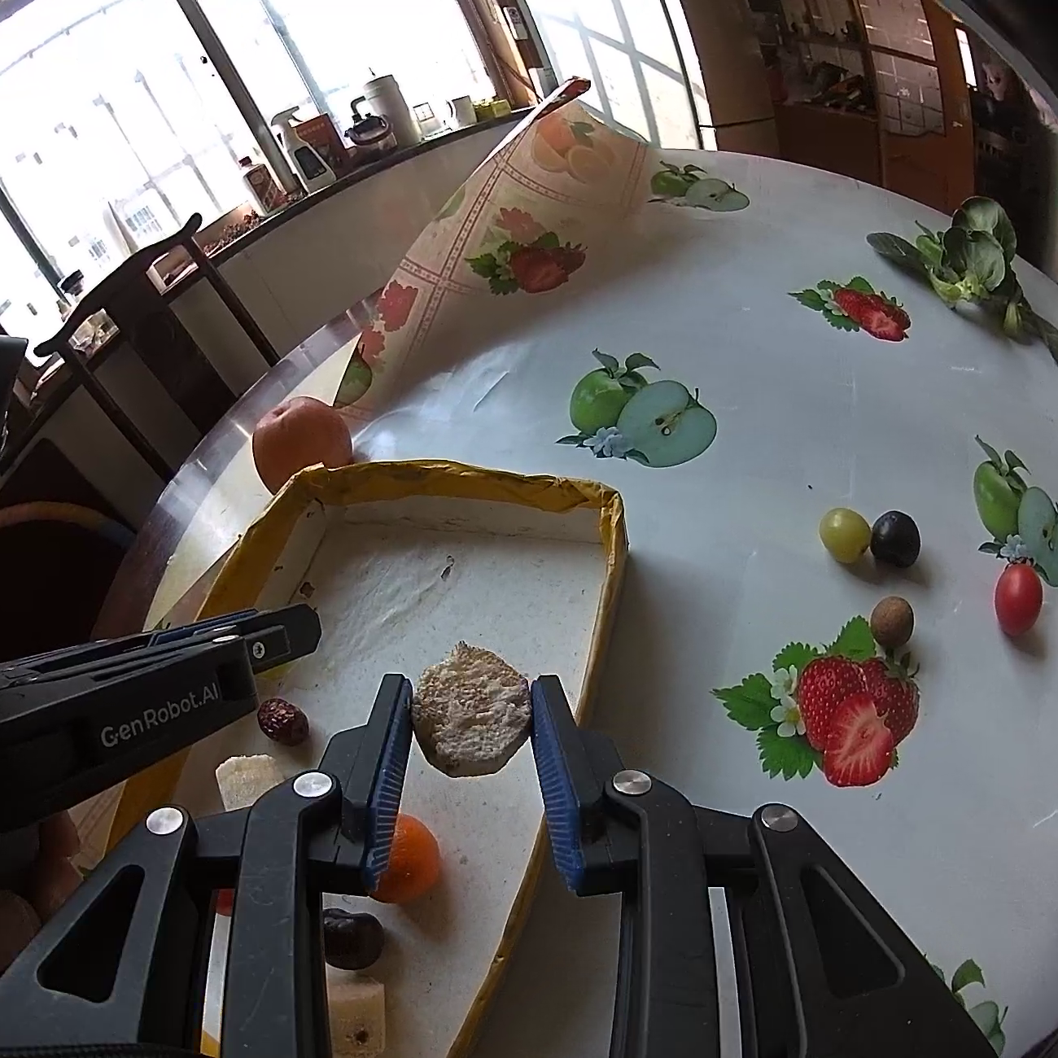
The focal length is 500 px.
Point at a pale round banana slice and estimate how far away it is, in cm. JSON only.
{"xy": [471, 715], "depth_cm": 11.4}
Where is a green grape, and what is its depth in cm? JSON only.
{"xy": [845, 535], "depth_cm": 17.8}
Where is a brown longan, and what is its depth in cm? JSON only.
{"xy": [892, 620], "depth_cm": 14.7}
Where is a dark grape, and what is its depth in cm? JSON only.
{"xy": [894, 538], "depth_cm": 16.6}
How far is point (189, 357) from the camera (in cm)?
92.4
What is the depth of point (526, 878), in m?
0.129
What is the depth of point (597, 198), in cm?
34.9
